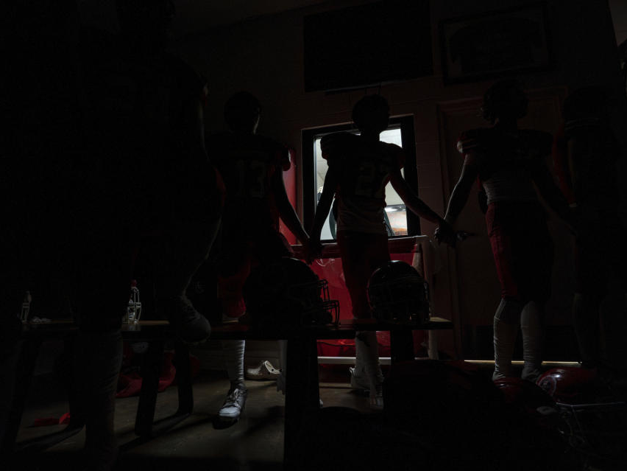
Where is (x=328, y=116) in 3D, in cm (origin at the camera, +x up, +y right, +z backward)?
(134, 17, -374)

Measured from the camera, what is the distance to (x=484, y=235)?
315 cm

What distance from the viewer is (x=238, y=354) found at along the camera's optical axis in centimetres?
210

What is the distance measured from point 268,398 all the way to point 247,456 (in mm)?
915

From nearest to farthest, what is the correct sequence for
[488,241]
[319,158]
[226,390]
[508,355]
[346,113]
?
[508,355]
[226,390]
[488,241]
[346,113]
[319,158]

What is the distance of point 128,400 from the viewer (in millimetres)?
2350

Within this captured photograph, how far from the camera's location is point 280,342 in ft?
7.12

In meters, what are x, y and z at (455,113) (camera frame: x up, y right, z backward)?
(1.26, 1.48, -3.41)

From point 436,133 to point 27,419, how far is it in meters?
3.85

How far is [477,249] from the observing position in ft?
10.3

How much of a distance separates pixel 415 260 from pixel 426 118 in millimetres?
1567

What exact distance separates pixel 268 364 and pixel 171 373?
79cm

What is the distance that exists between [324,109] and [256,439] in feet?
10.7

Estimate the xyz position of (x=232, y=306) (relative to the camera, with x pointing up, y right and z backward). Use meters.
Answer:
(-0.43, -0.49, -2.06)

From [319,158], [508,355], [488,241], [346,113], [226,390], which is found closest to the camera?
[508,355]

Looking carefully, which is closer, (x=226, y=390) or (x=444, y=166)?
(x=226, y=390)

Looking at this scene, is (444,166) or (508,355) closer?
(508,355)

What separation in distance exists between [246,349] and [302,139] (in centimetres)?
236

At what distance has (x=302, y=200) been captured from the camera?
3743 millimetres

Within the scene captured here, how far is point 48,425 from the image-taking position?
1.91 meters

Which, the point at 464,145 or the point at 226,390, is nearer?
the point at 464,145

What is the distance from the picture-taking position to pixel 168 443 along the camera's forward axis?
157cm

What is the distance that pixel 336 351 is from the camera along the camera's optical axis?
3133mm
